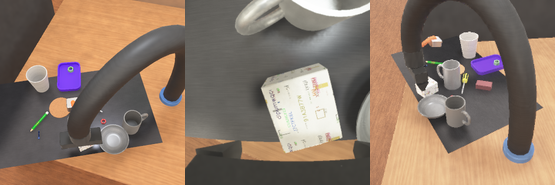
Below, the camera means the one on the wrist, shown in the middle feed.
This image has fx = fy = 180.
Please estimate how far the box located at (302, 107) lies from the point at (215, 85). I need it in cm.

About 10.5 cm.

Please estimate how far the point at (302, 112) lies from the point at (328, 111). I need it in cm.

About 2.2 cm.

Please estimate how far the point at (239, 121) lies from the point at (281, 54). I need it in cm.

About 9.0 cm.

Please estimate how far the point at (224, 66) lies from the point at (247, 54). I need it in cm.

About 2.9 cm.

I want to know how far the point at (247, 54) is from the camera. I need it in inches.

Estimated at 7.2 in.

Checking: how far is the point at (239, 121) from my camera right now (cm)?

That's 20.4 cm.

